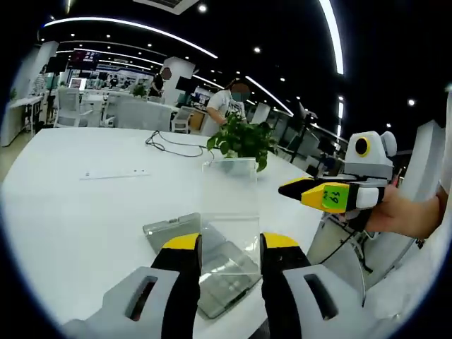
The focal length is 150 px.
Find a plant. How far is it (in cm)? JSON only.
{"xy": [239, 139], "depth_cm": 67.2}
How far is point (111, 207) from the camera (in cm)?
28.4
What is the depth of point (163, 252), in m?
0.073
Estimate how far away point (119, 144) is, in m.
0.591
